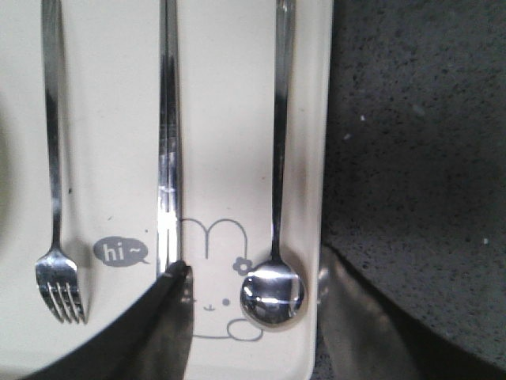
Prompt: lateral/vertical alignment correction for the thin spoon handle located at column 287, row 45
A. right by 0.015 m, then down by 0.065 m B. right by 0.015 m, then up by 0.065 m
Response: B.

Prompt: How far are the tips of the gripper jaws from the silver fork?
A. 0.148 m B. 0.070 m
Response: A.

Prompt: if the hand moves 0.2 m straight ahead, does it still fall short of the thin spoon handle located at column 287, row 45
A. Yes B. No
Response: B.

